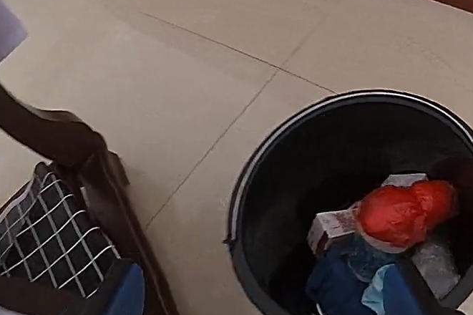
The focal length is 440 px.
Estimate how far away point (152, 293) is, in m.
0.561
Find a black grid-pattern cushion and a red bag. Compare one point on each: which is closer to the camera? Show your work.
Black grid-pattern cushion: pixel (44, 234), depth ≈ 64.5 cm
Red bag: pixel (393, 215), depth ≈ 40.9 cm
Depths: 40.9 < 64.5
Answer: red bag
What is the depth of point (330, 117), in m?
0.439
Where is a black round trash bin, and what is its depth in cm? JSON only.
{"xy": [326, 157], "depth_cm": 48.2}
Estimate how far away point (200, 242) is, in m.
0.691
